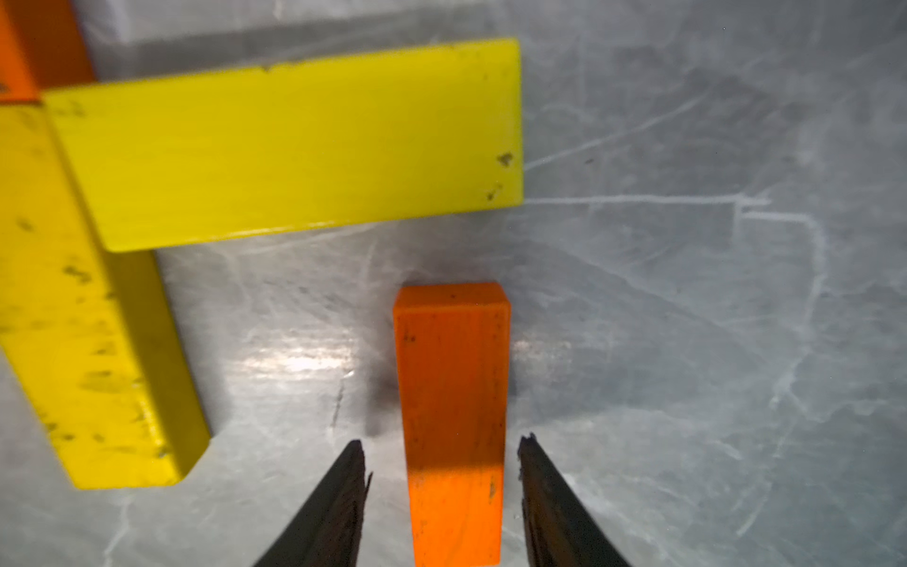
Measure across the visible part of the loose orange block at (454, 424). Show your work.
Physical size ≈ 2.8 cm
Edge pixels: (402, 424), (506, 424)
Apparent size = 506 − 402 = 104 px
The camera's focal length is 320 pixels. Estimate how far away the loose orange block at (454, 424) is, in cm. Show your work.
Depth = focal length × physical size ÷ apparent size = 320 × 2.8 ÷ 104 = 8.6 cm
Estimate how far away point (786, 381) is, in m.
0.10
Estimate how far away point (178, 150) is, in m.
0.06
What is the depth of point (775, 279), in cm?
9.3
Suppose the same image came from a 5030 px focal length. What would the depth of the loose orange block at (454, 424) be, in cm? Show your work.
Depth = focal length × physical size ÷ apparent size = 5030 × 2.8 ÷ 104 = 135.4 cm
